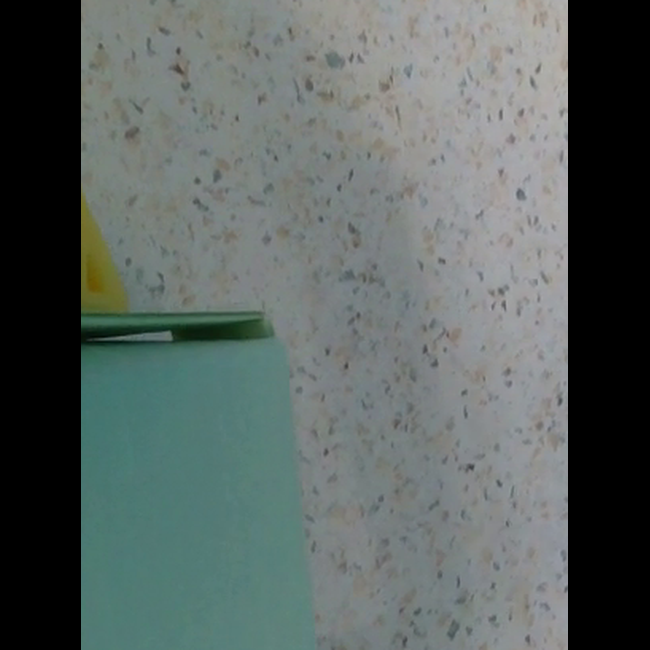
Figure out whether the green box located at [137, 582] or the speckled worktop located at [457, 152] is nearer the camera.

The green box is in front.

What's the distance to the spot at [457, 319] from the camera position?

About 6.6 in from the camera.

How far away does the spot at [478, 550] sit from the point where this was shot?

Roughly 6.7 in.

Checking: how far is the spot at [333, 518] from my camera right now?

The depth is 6.2 in.

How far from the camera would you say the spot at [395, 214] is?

The depth is 6.4 in.

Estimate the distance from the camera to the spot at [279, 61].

Roughly 6.0 in from the viewpoint.

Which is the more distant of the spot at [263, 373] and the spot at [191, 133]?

That would be the spot at [191, 133].

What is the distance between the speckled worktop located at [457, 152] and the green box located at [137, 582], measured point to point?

My estimate is 5.7 in.

